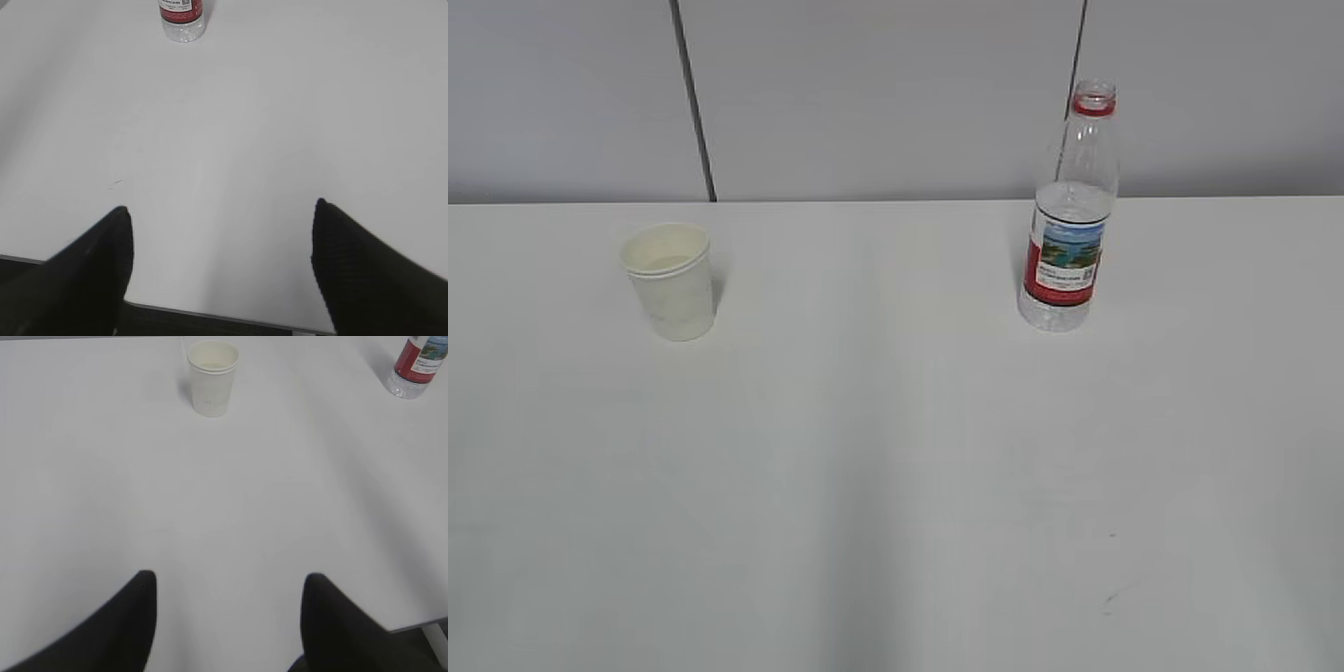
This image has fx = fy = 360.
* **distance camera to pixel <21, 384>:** 53.3 cm
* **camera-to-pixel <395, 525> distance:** 43.1 cm
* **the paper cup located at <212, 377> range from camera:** 46.4 cm
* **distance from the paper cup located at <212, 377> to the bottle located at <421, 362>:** 32.6 cm
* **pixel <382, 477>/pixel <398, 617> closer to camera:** pixel <398, 617>
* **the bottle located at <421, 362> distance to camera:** 54.2 cm
